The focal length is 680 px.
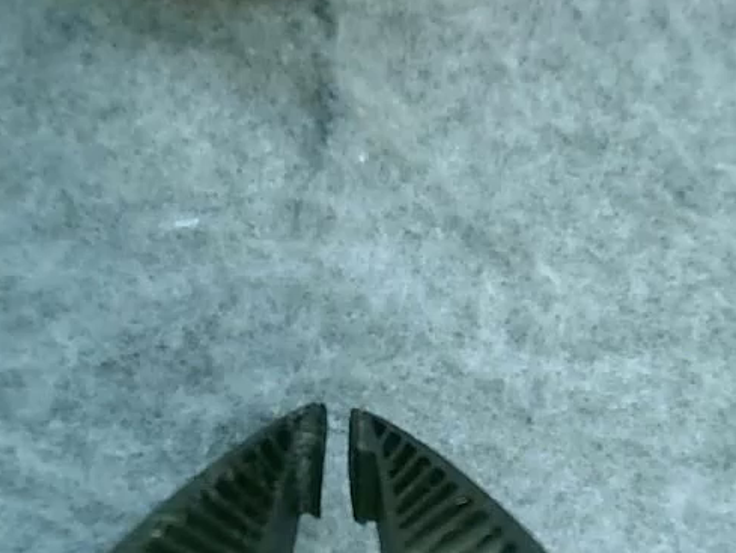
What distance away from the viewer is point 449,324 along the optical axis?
136mm

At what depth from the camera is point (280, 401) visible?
0.431 feet

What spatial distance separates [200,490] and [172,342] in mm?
40

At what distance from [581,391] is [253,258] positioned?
0.235 feet

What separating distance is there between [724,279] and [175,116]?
0.119 meters

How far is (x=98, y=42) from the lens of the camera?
142 mm

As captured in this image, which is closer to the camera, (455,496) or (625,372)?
(455,496)

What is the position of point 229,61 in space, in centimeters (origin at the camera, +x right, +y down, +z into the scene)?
(-2.8, -4.4, 14.2)

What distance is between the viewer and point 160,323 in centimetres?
13.2

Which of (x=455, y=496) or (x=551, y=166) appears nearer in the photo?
(x=455, y=496)

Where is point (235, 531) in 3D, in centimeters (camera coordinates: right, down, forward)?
(-1.8, 3.5, 9.3)

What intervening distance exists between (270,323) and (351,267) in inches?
0.77

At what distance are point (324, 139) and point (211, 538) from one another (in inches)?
3.19

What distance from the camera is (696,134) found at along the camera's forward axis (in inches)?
5.77

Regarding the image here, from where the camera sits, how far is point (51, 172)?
0.136m

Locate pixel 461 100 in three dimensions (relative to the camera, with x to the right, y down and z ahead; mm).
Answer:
(20, -37, 144)

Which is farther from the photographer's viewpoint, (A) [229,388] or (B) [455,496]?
(A) [229,388]

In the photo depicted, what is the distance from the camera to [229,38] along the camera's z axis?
0.470ft

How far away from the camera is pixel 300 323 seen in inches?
5.27

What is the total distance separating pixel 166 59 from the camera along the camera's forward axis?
5.59 inches

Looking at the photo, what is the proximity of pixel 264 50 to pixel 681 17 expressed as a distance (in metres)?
0.092
